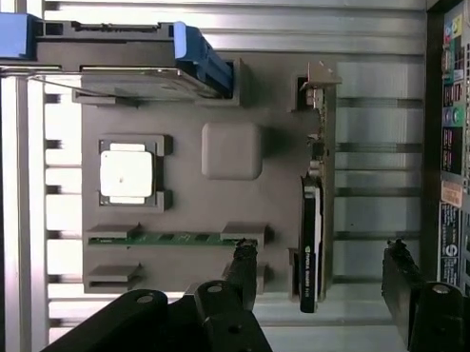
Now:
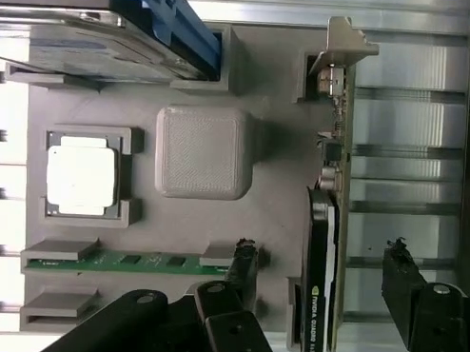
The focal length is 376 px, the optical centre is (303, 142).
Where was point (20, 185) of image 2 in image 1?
[76, 183]
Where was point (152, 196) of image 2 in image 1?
[180, 188]
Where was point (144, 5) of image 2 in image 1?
[194, 63]
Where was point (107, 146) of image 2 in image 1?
[146, 150]
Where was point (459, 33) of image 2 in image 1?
[416, 53]
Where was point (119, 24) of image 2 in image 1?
[178, 74]
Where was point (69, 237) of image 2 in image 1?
[118, 221]
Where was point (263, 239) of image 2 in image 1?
[268, 219]
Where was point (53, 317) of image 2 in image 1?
[110, 282]
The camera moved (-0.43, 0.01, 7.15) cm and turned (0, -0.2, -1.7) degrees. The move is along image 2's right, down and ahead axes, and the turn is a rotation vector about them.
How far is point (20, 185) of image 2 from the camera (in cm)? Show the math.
In image 1: (76, 183)
Lens distortion: small
Corrected for the turn = (76, 183) rotated by (0, 0.2, 1.7) degrees = (77, 176)
Parallax in x = 77 − 20 = 57 px
Pixels from centre = 77 − 303 = -226 px
Depth = (focal length × move right − pixels from centre × move ahead) / parallax = (376 × (-0.43) − (-226) × 7.15) / 57 = (-161.68 − (-1615.9)) / 57 = 1454.22 / 57 = 25.5 cm
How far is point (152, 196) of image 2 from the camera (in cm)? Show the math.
In image 1: (180, 188)
Lens distortion: small
Corrected for the turn = (180, 188) rotated by (0, 0.2, 1.7) degrees = (180, 184)
Parallax in x = 180 − 152 = 28 px
Pixels from centre = 180 − 303 = -123 px
Depth = (focal length × move right − pixels from centre × move ahead) / parallax = (376 × (-0.43) − (-123) × 7.15) / 28 = (-161.68 − (-879.45)) / 28 = 717.77 / 28 = 25.6 cm
